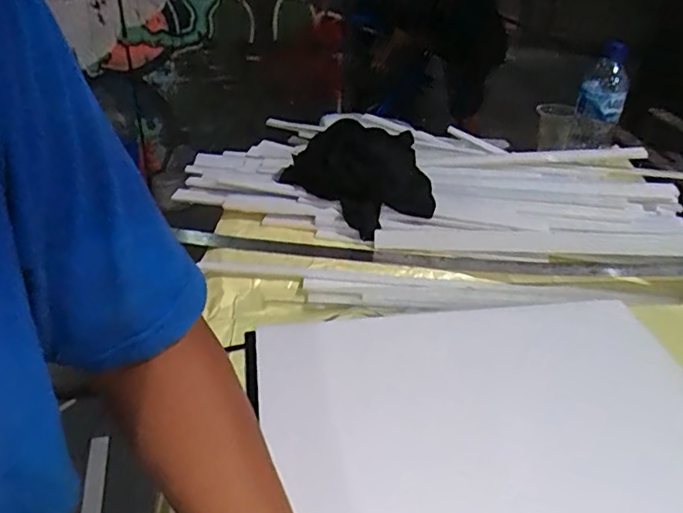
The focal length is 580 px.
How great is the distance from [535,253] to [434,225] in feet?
0.433

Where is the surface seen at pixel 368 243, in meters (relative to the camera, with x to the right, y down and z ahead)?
(0.035, -0.017, 0.758)

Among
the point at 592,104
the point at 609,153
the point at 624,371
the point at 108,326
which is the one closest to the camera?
the point at 108,326

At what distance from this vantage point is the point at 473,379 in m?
0.591

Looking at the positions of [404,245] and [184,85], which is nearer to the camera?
[404,245]

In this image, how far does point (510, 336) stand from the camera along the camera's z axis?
2.014ft

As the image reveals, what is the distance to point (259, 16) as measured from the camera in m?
2.639

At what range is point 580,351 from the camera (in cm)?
57.9

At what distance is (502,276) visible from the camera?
0.725m

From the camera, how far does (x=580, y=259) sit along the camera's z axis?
2.358 ft

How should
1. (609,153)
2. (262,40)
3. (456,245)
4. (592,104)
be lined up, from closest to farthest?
1. (456,245)
2. (609,153)
3. (592,104)
4. (262,40)

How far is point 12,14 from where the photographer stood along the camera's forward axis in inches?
9.05

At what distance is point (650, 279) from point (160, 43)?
2.486 metres

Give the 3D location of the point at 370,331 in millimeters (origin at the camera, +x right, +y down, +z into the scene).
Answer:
(32, 81, 631)

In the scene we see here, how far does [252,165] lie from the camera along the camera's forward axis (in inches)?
36.11

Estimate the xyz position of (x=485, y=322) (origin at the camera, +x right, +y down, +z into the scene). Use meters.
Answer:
(0.158, 0.072, 0.635)

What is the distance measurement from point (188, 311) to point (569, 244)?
1.766 feet

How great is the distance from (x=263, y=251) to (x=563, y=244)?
1.258 ft

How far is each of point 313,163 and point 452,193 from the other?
19.8cm

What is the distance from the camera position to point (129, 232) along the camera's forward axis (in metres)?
0.305

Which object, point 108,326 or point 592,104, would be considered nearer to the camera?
point 108,326

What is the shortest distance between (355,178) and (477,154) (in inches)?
8.75

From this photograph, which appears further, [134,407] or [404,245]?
[404,245]
